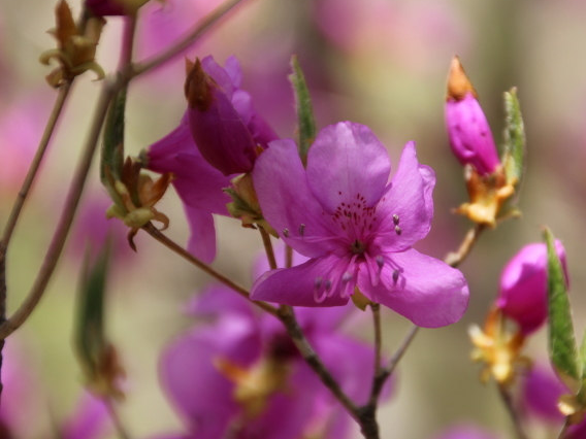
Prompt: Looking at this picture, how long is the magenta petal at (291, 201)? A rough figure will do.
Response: 2 cm, roughly.

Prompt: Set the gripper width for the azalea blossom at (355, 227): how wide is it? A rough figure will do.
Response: roughly 4 cm

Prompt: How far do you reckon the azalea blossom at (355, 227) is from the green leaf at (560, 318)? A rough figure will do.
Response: approx 3 cm

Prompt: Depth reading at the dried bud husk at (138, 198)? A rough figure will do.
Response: 18 cm.

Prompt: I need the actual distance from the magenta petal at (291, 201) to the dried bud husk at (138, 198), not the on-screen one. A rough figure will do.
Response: Roughly 2 cm.

